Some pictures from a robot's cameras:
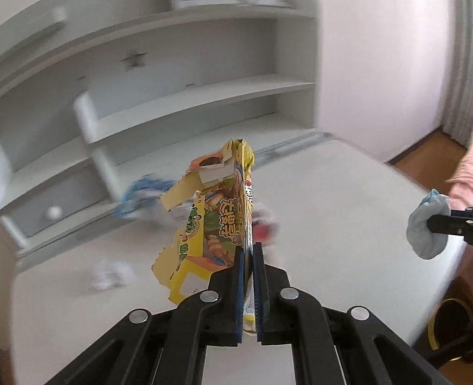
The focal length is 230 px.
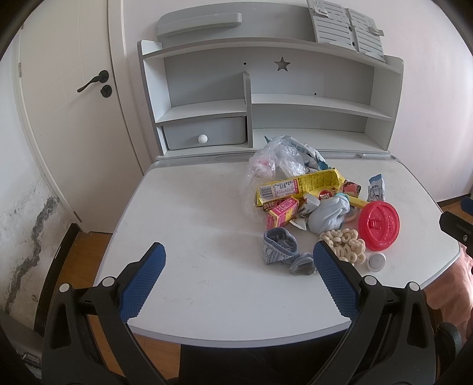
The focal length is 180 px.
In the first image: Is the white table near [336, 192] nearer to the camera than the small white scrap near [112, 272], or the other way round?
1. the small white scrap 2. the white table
1
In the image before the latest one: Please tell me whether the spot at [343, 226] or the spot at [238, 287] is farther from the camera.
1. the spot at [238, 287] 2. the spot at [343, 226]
2
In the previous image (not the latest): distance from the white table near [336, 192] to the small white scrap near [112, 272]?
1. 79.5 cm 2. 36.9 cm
2
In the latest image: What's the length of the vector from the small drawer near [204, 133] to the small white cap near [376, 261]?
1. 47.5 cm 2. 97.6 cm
1
